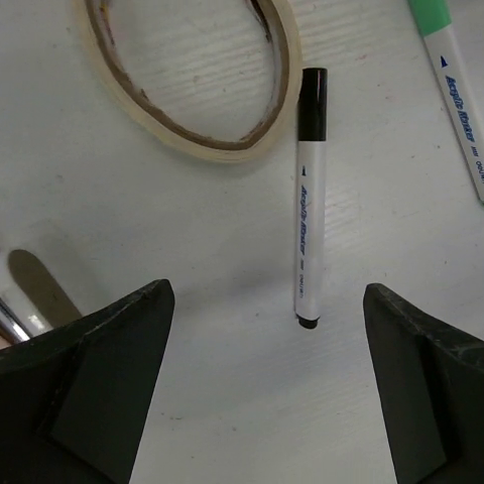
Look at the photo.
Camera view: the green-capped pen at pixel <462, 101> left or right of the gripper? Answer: Pretty sure it's right.
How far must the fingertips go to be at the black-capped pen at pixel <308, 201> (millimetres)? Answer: About 53 millimetres from the black-capped pen at pixel <308, 201>.
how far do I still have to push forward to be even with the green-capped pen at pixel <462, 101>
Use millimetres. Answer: That'd be 85 millimetres.
